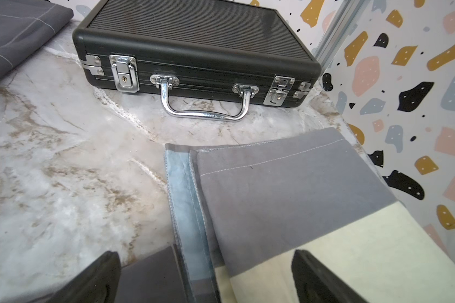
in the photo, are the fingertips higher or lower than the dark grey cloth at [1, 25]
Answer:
lower
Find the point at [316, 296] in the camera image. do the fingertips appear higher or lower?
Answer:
higher
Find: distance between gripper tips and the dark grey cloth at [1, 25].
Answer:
393 mm
